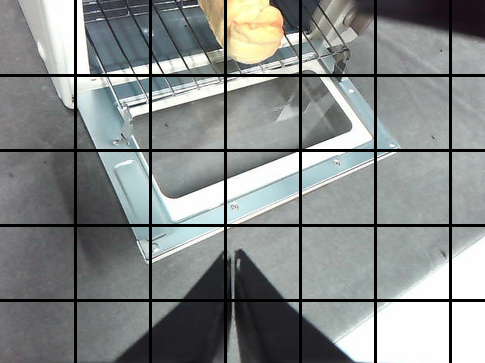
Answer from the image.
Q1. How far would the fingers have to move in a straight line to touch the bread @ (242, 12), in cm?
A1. 24.4

